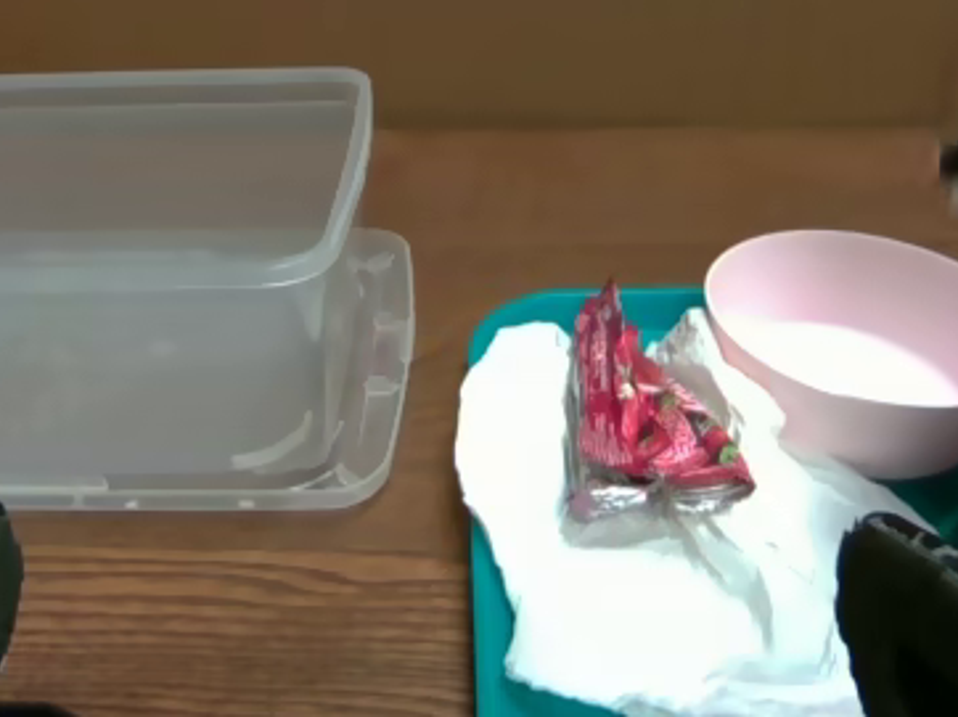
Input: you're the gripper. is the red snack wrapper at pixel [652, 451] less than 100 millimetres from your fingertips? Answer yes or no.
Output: No.
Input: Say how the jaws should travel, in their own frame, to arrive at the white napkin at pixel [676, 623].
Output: Right: 72 millimetres; down: 141 millimetres; forward: 109 millimetres.
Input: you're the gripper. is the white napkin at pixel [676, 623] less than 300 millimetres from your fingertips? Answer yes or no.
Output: Yes.
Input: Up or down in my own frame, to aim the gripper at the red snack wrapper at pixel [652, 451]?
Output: Down.
